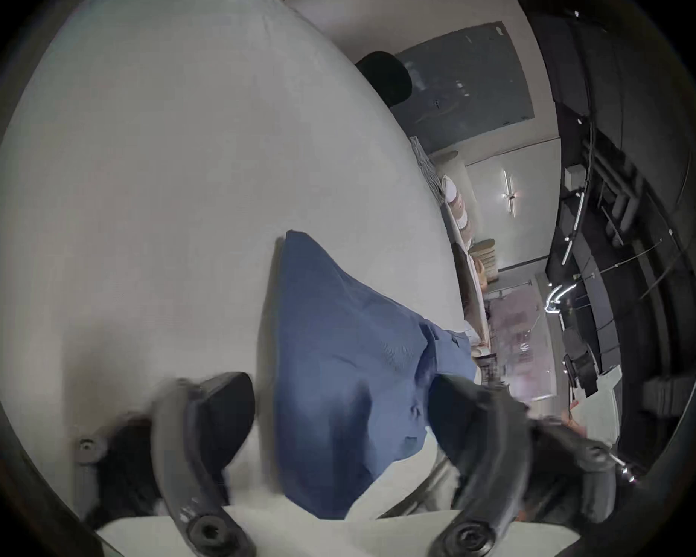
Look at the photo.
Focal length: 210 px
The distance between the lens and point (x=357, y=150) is 0.286 m.
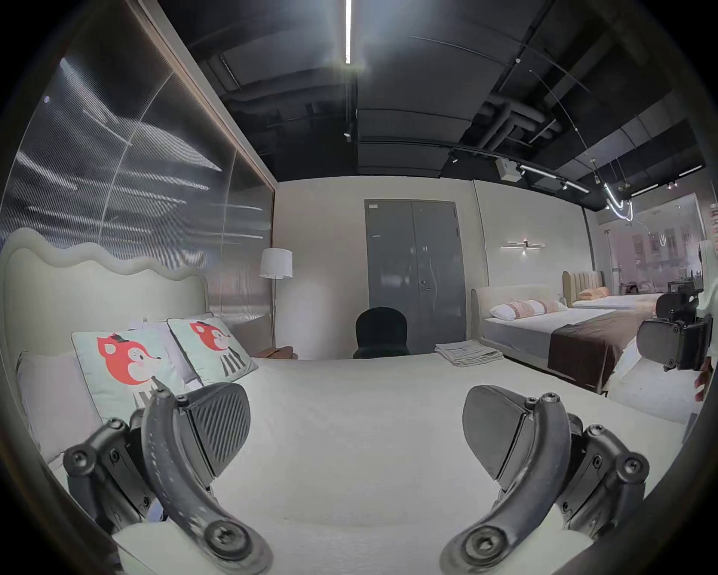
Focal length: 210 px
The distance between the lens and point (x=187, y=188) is 1.123 m.
